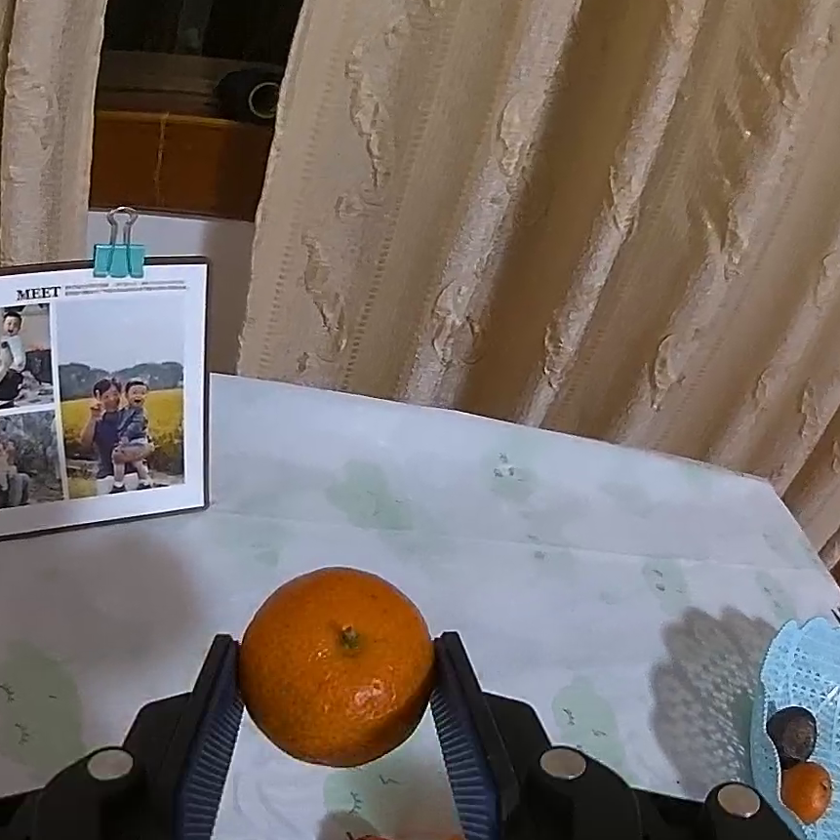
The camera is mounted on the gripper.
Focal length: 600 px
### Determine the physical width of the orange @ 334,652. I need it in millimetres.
37 mm

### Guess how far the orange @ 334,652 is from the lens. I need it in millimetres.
107 mm

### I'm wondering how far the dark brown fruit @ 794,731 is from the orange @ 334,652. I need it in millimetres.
347 mm

